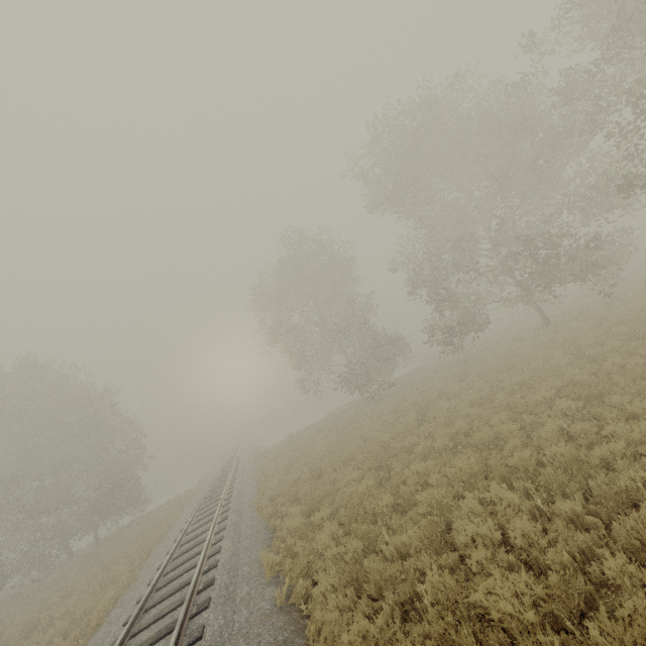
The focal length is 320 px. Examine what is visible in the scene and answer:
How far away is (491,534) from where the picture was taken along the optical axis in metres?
5.31

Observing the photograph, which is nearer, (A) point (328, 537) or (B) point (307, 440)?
(A) point (328, 537)

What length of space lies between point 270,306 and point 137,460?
695 inches

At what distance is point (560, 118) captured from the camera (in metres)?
16.2

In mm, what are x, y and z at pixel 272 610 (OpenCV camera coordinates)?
(-975, 5491, 6176)

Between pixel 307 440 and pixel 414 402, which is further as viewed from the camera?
pixel 307 440

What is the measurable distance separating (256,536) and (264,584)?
3370mm

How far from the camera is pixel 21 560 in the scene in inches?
813

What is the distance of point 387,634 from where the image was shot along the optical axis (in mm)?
4586

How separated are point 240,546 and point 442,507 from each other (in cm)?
672

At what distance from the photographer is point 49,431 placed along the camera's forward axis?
23.8m

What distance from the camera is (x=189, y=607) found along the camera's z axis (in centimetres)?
731

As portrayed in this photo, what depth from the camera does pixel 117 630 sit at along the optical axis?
827 cm

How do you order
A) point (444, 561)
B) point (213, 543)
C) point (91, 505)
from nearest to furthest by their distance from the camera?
point (444, 561)
point (213, 543)
point (91, 505)

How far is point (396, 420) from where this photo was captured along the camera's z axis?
16781 mm

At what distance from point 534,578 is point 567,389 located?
6.72 m

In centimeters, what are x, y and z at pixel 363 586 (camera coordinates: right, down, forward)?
(76, 493, 603)

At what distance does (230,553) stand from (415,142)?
2299 cm

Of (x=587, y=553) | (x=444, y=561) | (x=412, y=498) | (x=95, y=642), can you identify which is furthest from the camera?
(x=95, y=642)

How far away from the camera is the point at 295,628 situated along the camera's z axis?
553 centimetres

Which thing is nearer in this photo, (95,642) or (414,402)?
(95,642)
